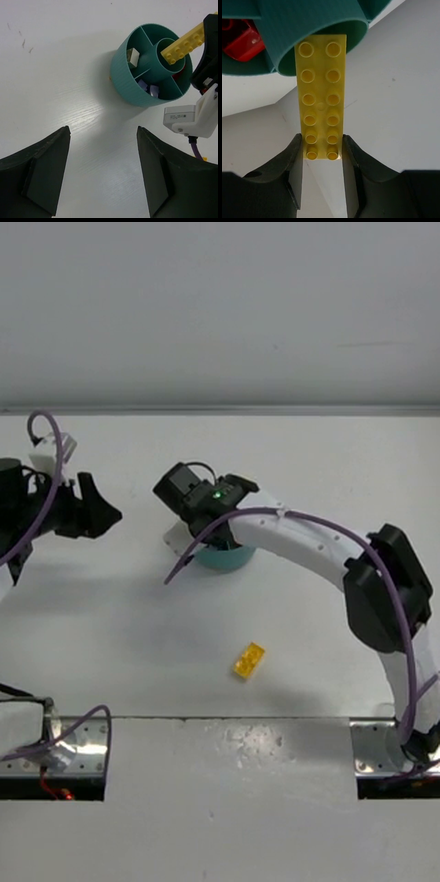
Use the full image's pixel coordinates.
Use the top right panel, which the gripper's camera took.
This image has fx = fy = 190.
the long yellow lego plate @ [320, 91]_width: 2.9 centimetres
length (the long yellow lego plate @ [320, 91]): 8.3 centimetres
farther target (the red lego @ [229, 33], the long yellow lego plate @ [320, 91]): the red lego
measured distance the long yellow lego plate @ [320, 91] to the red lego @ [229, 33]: 8.5 centimetres
